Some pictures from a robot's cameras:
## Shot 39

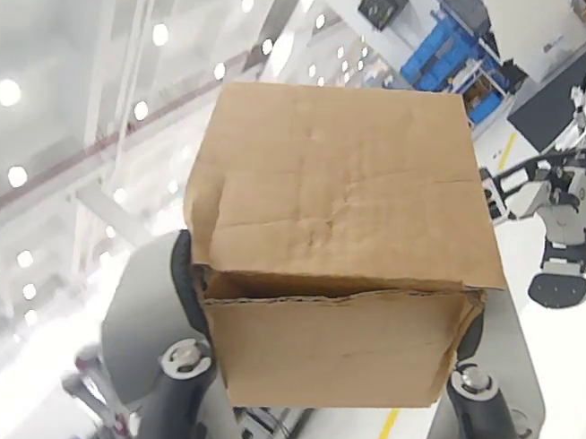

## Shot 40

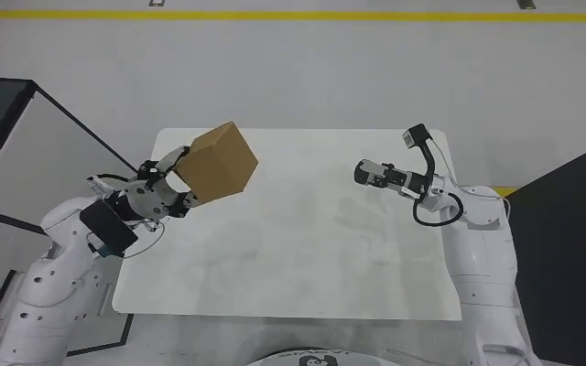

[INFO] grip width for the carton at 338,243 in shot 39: 73 mm.
